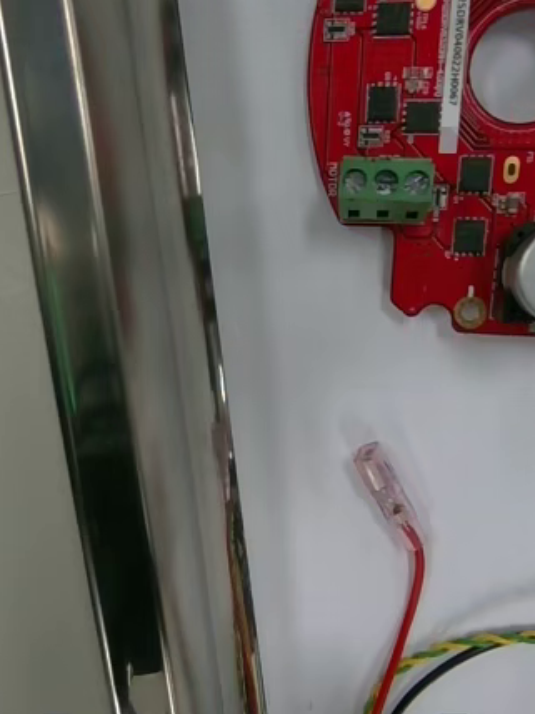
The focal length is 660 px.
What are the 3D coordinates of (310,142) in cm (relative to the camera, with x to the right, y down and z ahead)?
(0.8, -3.9, 12.4)

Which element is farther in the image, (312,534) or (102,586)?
(312,534)

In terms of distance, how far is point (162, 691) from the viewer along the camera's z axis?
10.7 cm

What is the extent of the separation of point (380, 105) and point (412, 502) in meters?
0.08

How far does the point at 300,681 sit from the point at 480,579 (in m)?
0.04

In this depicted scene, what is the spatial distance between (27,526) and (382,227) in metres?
0.10

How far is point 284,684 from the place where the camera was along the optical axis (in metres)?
0.14

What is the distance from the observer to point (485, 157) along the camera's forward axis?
0.12 m

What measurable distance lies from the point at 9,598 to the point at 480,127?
133 millimetres

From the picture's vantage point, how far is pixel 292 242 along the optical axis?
0.13 metres

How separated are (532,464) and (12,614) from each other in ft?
0.38

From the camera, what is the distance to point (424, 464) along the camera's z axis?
133 mm

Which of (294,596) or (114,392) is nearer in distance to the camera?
(114,392)

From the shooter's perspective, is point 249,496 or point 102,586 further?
point 249,496

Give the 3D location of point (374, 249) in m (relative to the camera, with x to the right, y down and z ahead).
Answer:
(0.020, -0.020, 0.127)

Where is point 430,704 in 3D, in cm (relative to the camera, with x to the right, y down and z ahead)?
(3.7, 7.8, 14.1)

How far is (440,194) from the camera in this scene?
4.73 inches

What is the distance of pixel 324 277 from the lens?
12.7 centimetres

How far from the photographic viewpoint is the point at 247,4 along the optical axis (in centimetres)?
12.0

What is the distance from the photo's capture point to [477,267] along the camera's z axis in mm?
121

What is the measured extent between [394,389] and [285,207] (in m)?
0.04
